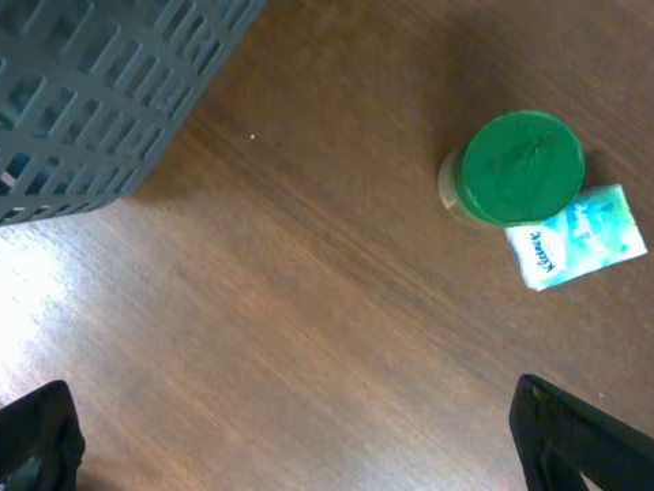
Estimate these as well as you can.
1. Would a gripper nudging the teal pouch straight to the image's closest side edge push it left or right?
right
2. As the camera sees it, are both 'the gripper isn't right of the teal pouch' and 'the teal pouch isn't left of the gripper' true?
yes
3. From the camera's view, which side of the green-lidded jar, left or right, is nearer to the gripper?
left
